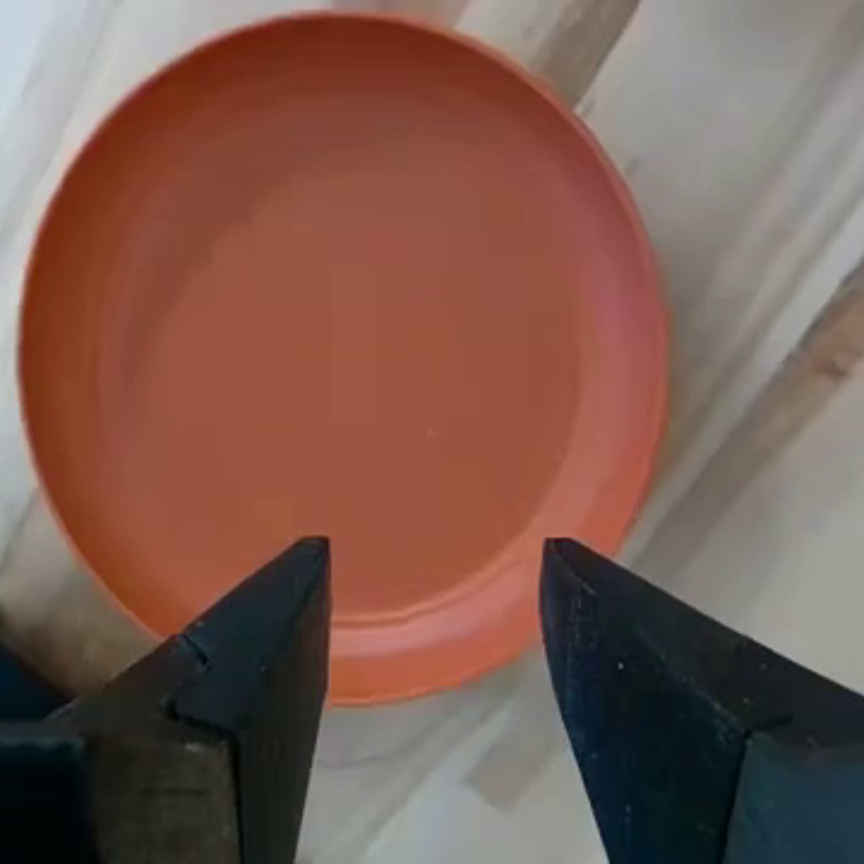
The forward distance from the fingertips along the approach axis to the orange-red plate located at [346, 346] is 15 centimeters.
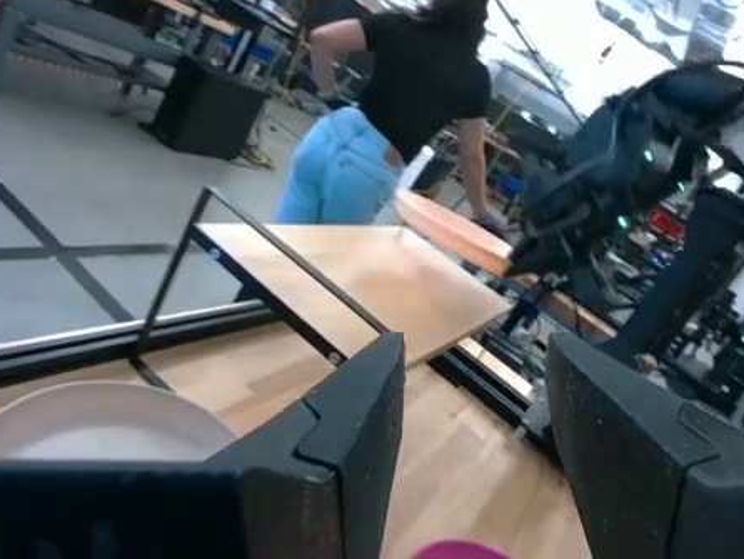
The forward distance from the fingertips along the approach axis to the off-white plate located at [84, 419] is 23 centimeters.
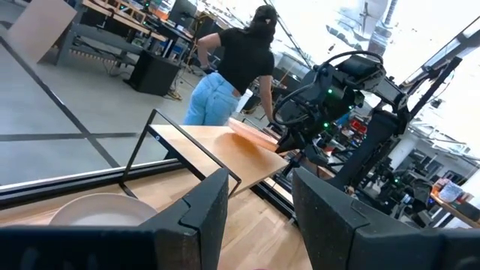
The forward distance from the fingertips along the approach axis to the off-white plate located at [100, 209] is 24 centimeters.
